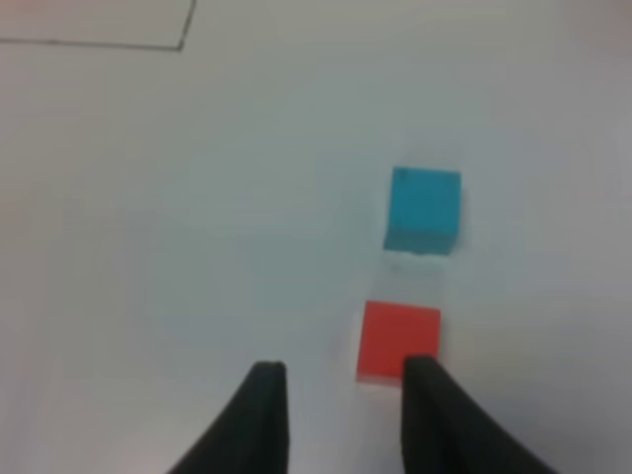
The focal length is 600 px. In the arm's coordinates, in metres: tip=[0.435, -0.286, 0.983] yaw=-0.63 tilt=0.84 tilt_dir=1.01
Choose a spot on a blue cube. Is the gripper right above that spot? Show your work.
Blue cube: at (425, 207)
Where the gripper would land: (336, 473)
Gap right in the image ≈ 0.052 m
Gap up in the image ≈ 0.134 m
Image right, in the arm's axes = (cos(yaw), sin(yaw)) = (cos(-0.63), sin(-0.63)) = (0.808, -0.589)
Image up, in the arm's axes = (-sin(yaw), cos(yaw)) = (0.589, 0.808)
Move = gap right × image right + gap up × image up = 0.052 × (0.808, -0.589) + 0.134 × (0.589, 0.808) = (0.121, 0.078) m
Target = tip + move = (0.435, -0.286) + (0.121, 0.078) = (0.556, -0.208) m
Distance to move = √(0.121² + 0.078²) = 0.144 m
Lined up (within 0.02 m)? 0.144 ≥ 0.02, so no
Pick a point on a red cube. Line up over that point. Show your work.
Red cube: at (397, 339)
Where the gripper would land: (336, 473)
Gap right in the image ≈ 0.032 m
Gap up in the image ≈ 0.061 m
Image right, in the arm's axes = (cos(yaw), sin(yaw)) = (cos(-0.63), sin(-0.63)) = (0.808, -0.589)
Image up, in the arm's axes = (-sin(yaw), cos(yaw)) = (0.589, 0.808)
Move = gap right × image right + gap up × image up = 0.032 × (0.808, -0.589) + 0.061 × (0.589, 0.808) = (0.062, 0.030) m
Target = tip + move = (0.435, -0.286) + (0.062, 0.030) = (0.497, -0.256) m
Distance to move = √(0.062² + 0.030²) = 0.069 m
Lined up already (within 0.02 m)? 0.069 ≥ 0.02, so no
